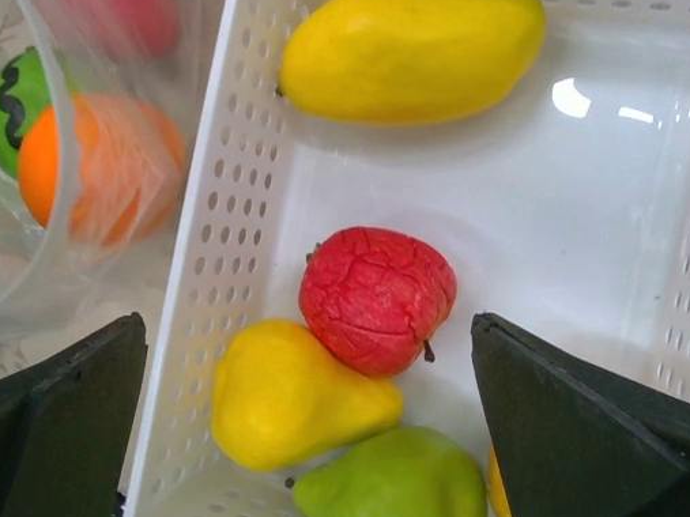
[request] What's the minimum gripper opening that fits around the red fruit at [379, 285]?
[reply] Approx. 6.2 cm
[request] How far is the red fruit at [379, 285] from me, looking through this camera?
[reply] Approx. 24.4 cm
